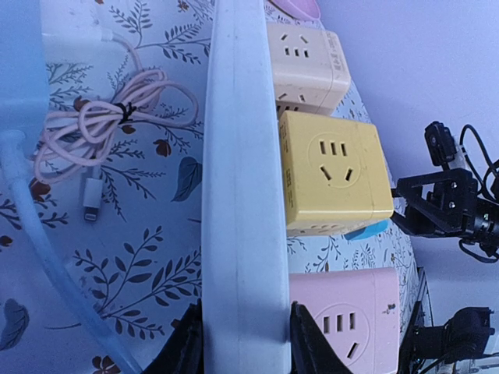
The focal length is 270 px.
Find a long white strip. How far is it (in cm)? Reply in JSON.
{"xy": [245, 259], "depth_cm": 8.3}
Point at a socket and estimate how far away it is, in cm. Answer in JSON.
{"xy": [310, 75], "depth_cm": 14.5}
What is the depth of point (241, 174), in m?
0.093
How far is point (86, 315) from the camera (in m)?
0.099
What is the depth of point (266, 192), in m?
0.092
